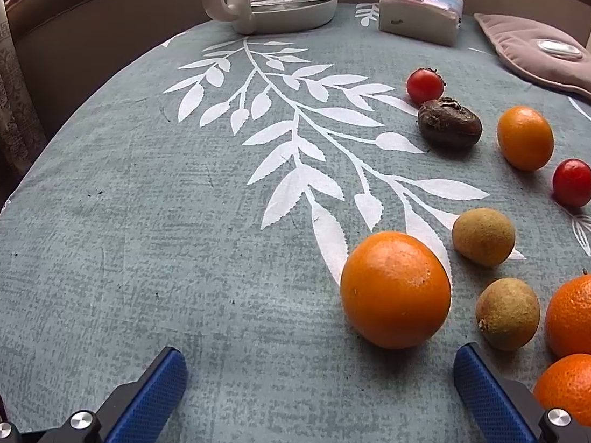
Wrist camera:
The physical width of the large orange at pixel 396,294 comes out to 3.8cm.
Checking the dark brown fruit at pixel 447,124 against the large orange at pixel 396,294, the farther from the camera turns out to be the dark brown fruit.
